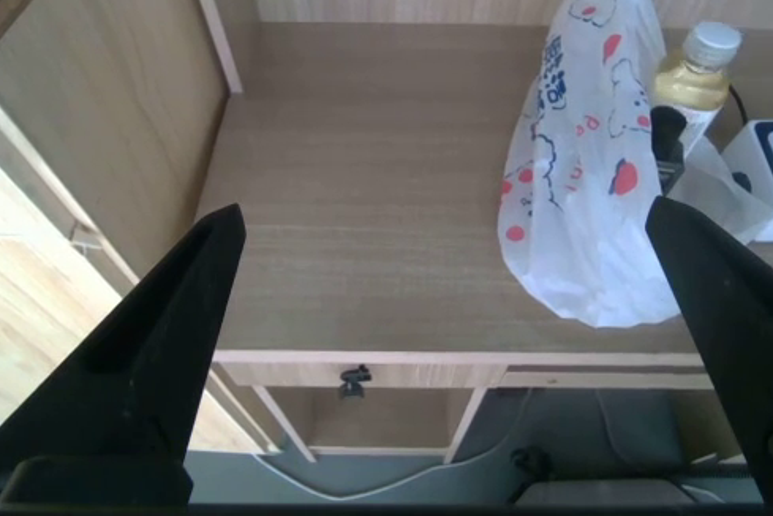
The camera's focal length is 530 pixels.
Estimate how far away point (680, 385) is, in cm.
57.5
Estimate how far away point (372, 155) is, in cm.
58.0
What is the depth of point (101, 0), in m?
0.39
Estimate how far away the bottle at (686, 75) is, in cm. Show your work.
True span ≈ 6.2 cm
Edge pixels: (663, 60), (724, 101)
Span in the image = sqrt((724 - 663)^2 + (101 - 60)^2) = 73 px
Distance from the camera = focal length * true span / span in the image = 530 * 6.2 / 73 = 45.0 cm
